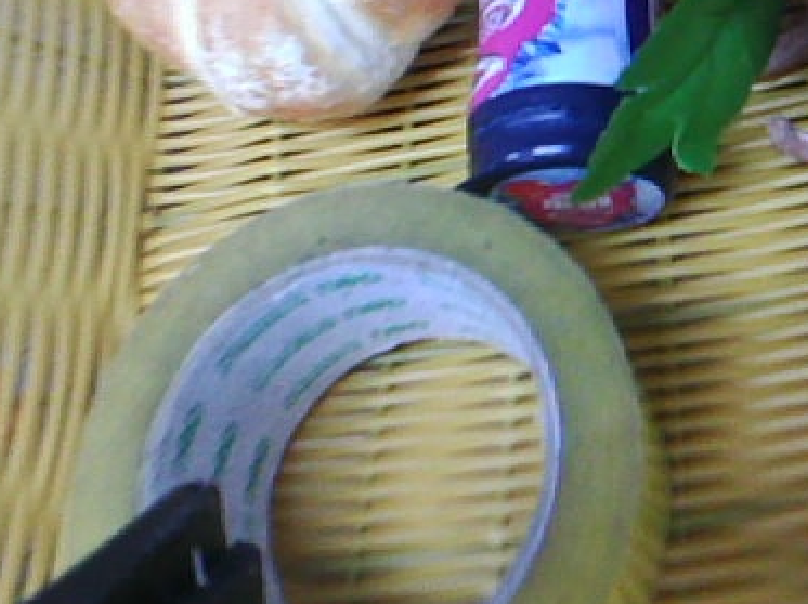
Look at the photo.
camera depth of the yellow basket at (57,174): 27.8 centimetres
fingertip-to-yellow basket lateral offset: 13.3 centimetres to the left
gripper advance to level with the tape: 10.9 centimetres
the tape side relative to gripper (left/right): left
